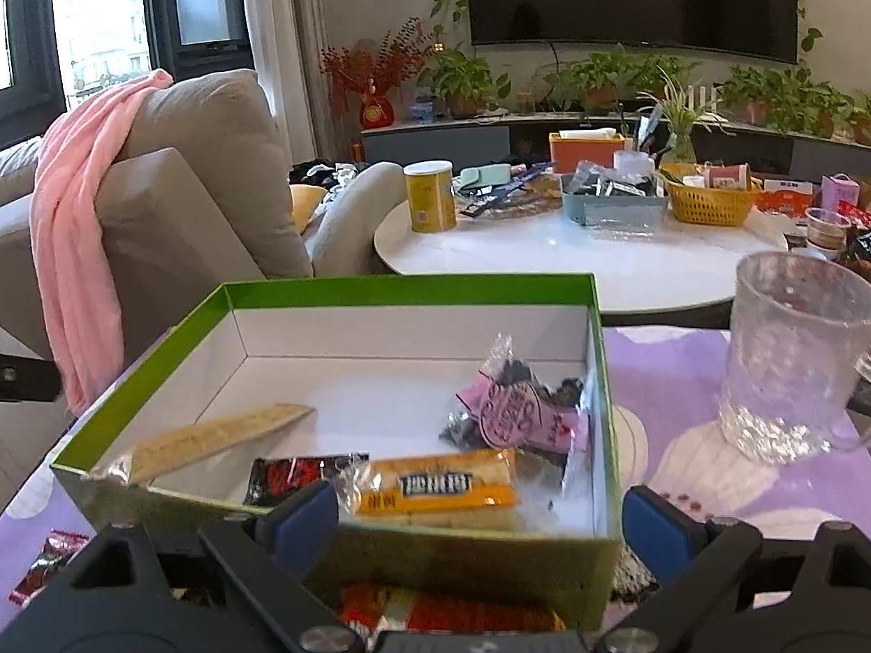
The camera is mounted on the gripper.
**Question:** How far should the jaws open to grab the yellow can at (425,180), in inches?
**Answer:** roughly 3.0 inches

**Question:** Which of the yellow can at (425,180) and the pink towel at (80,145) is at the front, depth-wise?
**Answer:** The pink towel is the nearer one.

